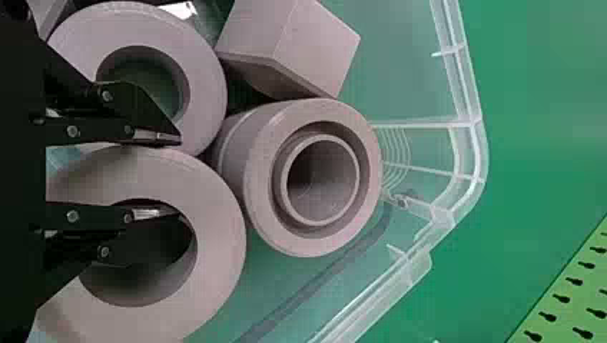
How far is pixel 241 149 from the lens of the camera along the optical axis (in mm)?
179

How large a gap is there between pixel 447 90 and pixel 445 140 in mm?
36

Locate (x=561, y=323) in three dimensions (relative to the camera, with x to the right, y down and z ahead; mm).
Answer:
(448, 261, 533)

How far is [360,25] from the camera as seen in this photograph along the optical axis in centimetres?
22.2

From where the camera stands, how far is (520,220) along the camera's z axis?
51.3 cm

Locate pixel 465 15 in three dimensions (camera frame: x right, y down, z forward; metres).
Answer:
(0.207, -0.205, 0.393)

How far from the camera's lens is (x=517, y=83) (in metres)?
0.462

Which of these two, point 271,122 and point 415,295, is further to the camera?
point 415,295

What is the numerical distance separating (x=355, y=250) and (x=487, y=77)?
35.9 cm

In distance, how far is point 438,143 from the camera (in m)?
0.218

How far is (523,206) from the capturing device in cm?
51.1

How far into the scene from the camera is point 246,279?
0.747 ft

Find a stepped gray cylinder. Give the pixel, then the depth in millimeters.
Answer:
(261,179), 171 millimeters

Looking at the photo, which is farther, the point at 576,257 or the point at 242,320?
the point at 576,257

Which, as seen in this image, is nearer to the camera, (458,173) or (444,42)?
(444,42)

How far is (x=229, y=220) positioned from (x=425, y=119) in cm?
15.2

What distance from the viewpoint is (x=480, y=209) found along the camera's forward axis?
1.494 ft

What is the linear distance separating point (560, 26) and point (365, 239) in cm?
54.5
